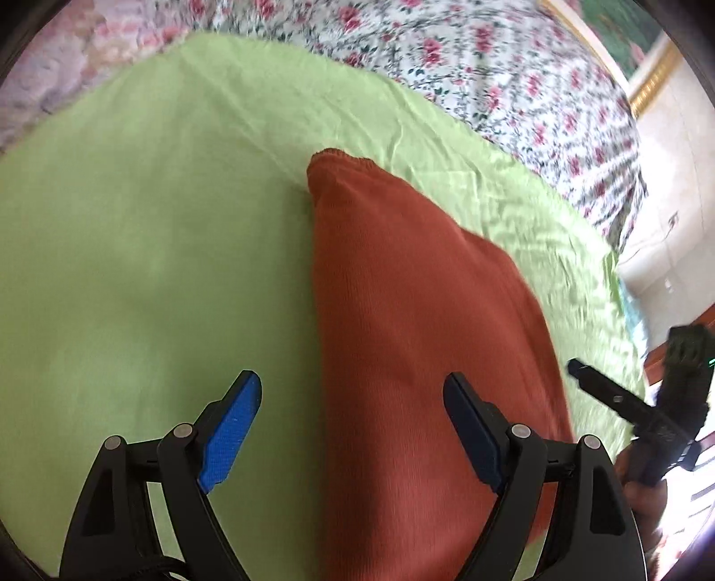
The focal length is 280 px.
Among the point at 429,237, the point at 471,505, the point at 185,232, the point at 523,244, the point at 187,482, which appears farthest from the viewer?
the point at 523,244

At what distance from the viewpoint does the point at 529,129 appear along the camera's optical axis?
41.4 centimetres

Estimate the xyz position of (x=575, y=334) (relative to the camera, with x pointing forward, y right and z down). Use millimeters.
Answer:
(326, 348, 54)

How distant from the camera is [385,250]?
17.6cm

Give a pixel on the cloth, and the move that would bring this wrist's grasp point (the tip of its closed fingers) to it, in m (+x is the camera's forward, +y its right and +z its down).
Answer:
[402, 335], offset (0.019, 0.028, -0.015)

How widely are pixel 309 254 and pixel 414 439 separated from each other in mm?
141

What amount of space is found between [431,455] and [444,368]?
0.051 m

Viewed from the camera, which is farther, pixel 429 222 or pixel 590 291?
pixel 590 291

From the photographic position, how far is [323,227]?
0.178 metres

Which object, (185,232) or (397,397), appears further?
(185,232)

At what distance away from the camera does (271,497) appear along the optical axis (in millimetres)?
110

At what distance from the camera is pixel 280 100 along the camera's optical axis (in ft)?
0.869

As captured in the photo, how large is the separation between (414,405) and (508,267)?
196mm

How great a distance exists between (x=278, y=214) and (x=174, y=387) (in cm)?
14.4

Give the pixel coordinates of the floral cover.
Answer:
(469, 71)

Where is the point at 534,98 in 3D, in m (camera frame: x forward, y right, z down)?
(0.353, 0.368, -0.410)

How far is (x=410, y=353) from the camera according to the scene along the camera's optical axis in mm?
146

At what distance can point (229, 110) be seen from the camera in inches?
9.04

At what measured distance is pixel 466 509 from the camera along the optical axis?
11.4 cm
